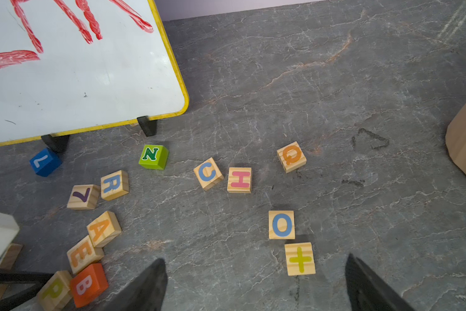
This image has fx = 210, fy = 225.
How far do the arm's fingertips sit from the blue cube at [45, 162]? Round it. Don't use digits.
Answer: Thirty-eight centimetres
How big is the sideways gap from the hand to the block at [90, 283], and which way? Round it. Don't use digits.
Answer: Left nineteen centimetres
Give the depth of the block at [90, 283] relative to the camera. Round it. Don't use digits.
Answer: Twenty-four centimetres
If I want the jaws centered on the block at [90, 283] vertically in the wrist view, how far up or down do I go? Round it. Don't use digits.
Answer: Down fourteen centimetres
